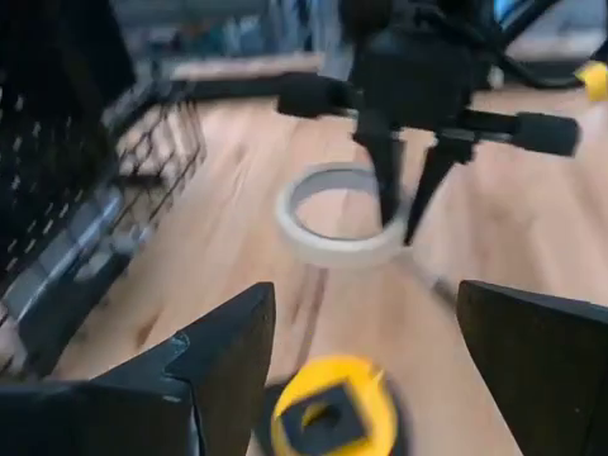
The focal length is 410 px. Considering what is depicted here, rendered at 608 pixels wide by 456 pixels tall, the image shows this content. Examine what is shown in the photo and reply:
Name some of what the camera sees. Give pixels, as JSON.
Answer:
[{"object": "white tape roll", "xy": [305, 234]}]

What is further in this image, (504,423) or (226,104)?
(226,104)

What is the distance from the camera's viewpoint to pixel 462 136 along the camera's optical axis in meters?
0.239

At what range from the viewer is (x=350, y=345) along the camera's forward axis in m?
0.289

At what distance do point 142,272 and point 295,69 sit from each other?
0.444 m

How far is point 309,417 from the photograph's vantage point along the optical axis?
198 millimetres

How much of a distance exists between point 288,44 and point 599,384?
2.403 metres

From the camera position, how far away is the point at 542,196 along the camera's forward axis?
36.9 centimetres

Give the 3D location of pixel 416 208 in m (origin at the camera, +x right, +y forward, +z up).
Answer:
(0.075, 0.268, 0.013)

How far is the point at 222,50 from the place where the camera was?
8.023ft

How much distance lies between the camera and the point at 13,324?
29.8cm

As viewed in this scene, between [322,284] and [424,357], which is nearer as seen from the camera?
[424,357]

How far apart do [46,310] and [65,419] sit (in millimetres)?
300

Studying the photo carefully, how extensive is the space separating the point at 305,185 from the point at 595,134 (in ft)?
1.162

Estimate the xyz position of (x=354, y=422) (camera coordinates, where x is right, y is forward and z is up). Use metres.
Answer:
(0.024, 0.193, -0.093)

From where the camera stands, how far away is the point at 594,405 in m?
0.058

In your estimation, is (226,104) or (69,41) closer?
(69,41)

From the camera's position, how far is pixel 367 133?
0.256 meters
